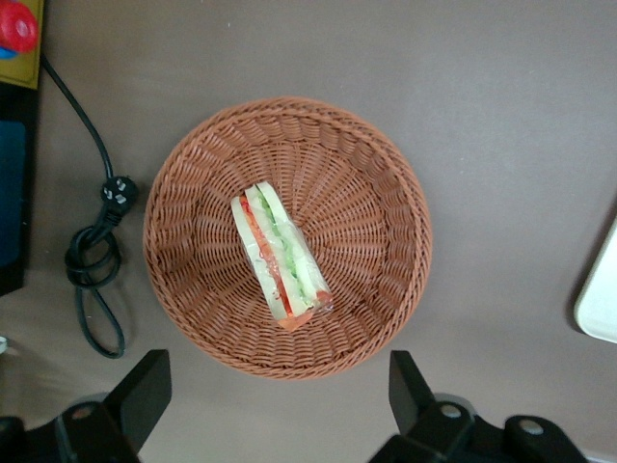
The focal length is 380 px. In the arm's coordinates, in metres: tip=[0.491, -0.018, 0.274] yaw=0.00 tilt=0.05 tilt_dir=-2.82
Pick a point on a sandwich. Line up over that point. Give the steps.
Sandwich: at (281, 255)
Going straight down, the gripper lands at: (305, 260)
Gap right in the image ≈ -0.022 m
Gap up in the image ≈ 0.004 m
Image right, in the arm's axes = (cos(yaw), sin(yaw)) = (cos(0.00), sin(0.00)) = (1.000, 0.000)
Image up, in the arm's axes = (-sin(yaw), cos(yaw)) = (0.000, 1.000)
Move = gap right * image right + gap up * image up = -0.022 * (1.000, 0.000) + 0.004 * (0.000, 1.000) = (-0.022, 0.004) m
Target = tip + move = (0.491, -0.018) + (-0.022, 0.004) = (0.469, -0.014) m
Length of the move = sqrt((-0.022)^2 + 0.004^2) = 0.022 m
Lined up before the move (within 0.02 m)? 0.022 >= 0.02, so no
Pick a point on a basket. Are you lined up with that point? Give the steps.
Basket: at (376, 193)
Going straight down, the gripper lands at: (305, 260)
Gap right in the image ≈ 0.073 m
Gap up in the image ≈ 0.053 m
Image right, in the arm's axes = (cos(yaw), sin(yaw)) = (cos(0.00), sin(0.00)) = (1.000, 0.000)
Image up, in the arm's axes = (-sin(yaw), cos(yaw)) = (0.000, 1.000)
Move = gap right * image right + gap up * image up = 0.073 * (1.000, 0.000) + 0.053 * (0.000, 1.000) = (0.073, 0.053) m
Target = tip + move = (0.491, -0.018) + (0.073, 0.053) = (0.564, 0.035) m
Length of the move = sqrt(0.073^2 + 0.053^2) = 0.090 m
Lined up (within 0.02 m)? 0.090 >= 0.02, so no
